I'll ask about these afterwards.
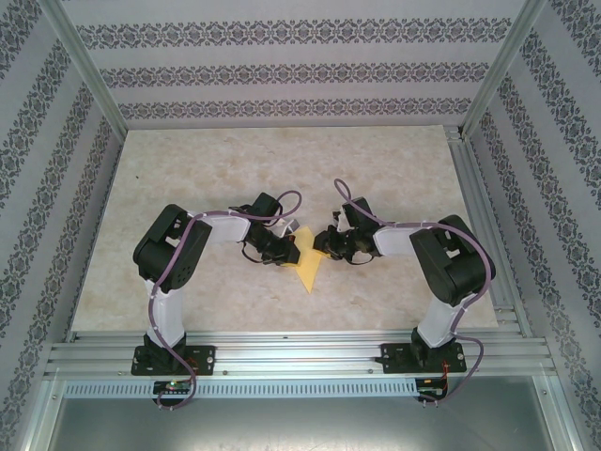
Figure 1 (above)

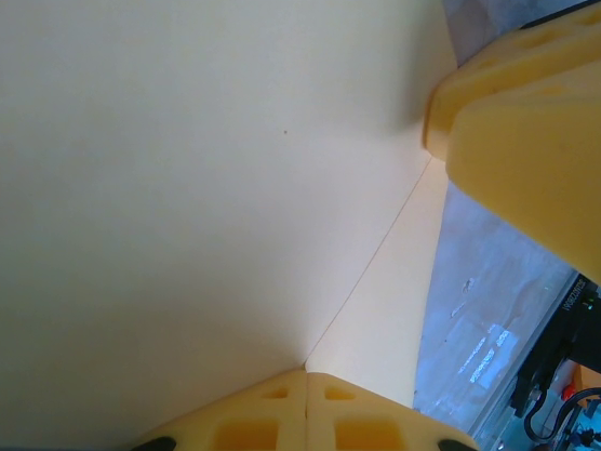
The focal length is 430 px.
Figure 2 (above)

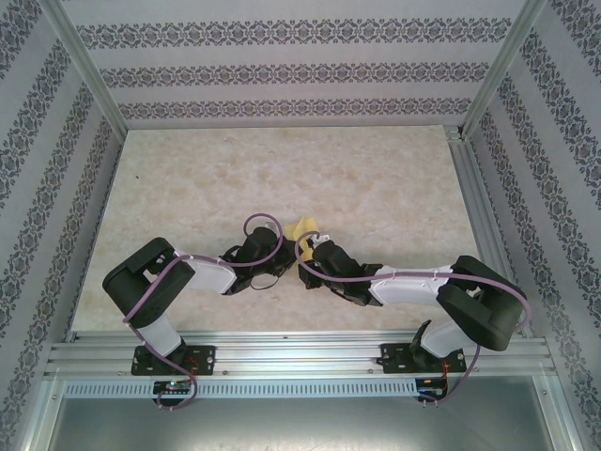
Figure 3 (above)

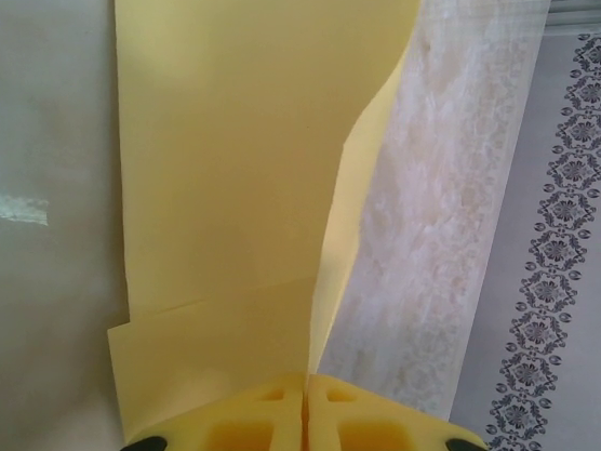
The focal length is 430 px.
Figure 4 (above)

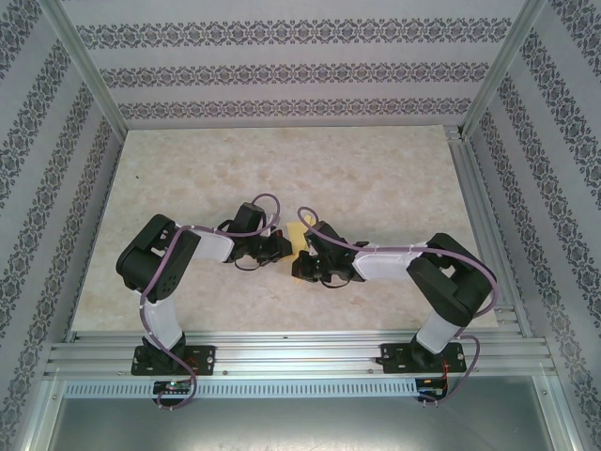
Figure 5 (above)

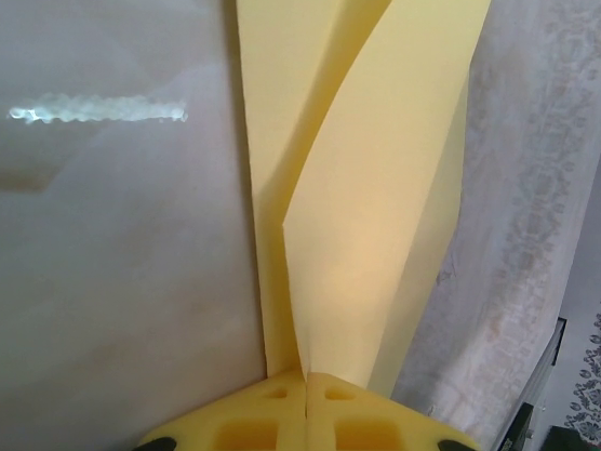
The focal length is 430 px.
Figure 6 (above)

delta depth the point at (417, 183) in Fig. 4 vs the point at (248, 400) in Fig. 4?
17.7 cm
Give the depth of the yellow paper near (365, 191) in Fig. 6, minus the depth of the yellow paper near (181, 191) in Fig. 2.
4.3 cm
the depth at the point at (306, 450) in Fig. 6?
6.0 cm
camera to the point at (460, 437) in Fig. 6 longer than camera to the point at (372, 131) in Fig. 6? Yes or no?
no
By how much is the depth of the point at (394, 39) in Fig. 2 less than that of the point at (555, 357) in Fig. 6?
56.0 cm
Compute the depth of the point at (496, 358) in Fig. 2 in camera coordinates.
24.2 cm
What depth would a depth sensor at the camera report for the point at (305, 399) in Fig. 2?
7.5 cm
